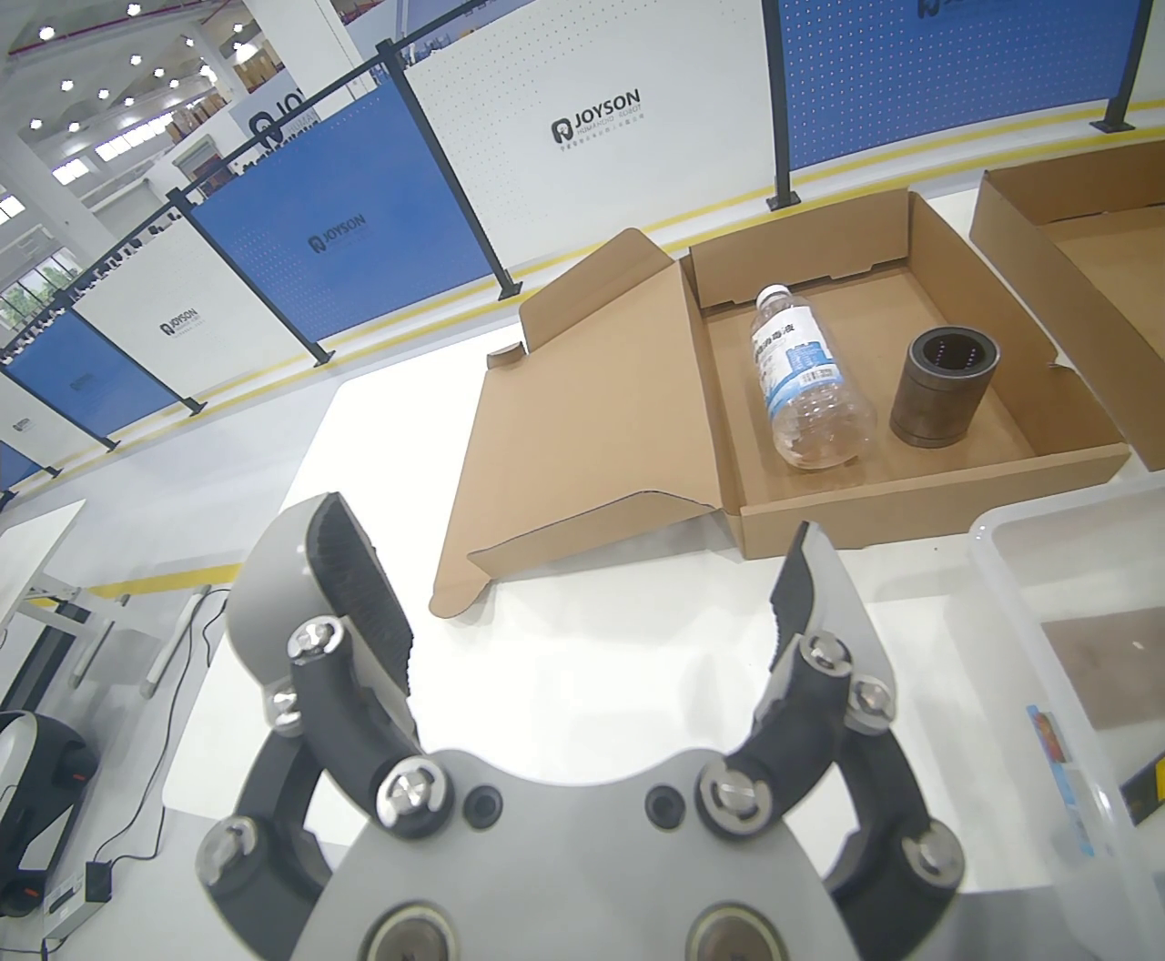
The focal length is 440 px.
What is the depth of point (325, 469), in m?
0.586
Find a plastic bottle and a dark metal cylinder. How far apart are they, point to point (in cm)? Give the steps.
Plastic bottle: pixel (801, 384), depth: about 30.1 cm
Dark metal cylinder: pixel (941, 388), depth: about 26.5 cm
Offset across the image: about 7.4 cm
Depth offset = 30.1 - 26.5 = 3.6 cm
Total distance = sqrt(offset across the image^2 + depth offset^2) = sqrt(7.4^2 + 3.6^2) = 8.2 cm
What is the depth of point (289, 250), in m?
2.448
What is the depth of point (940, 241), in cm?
34.7
